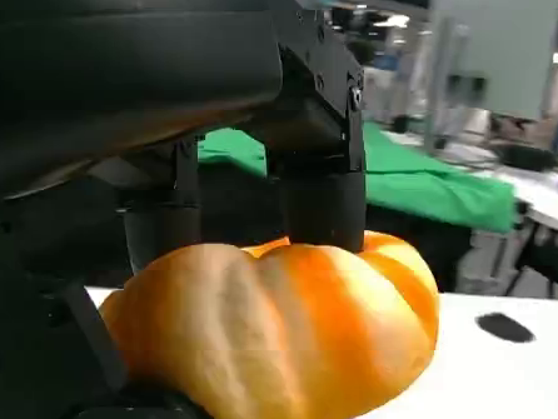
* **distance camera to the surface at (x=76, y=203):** 57 cm
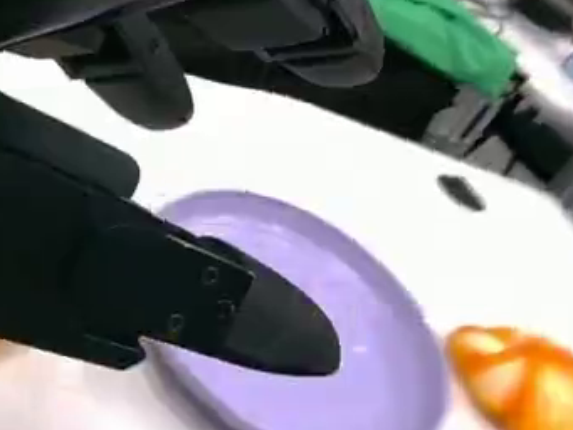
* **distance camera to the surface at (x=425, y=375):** 41 cm
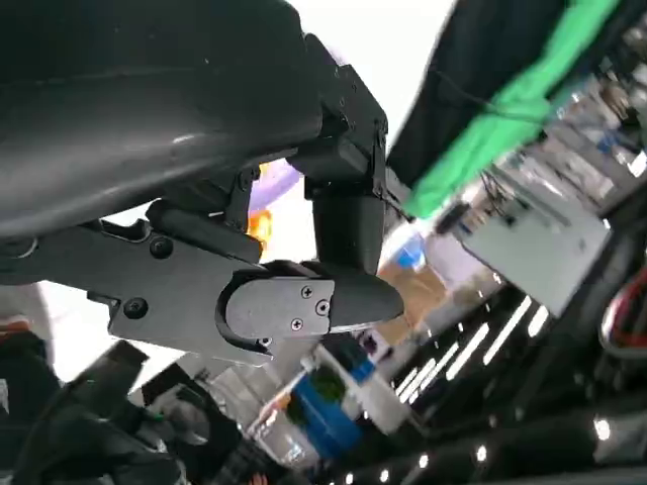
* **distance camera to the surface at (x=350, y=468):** 477 cm
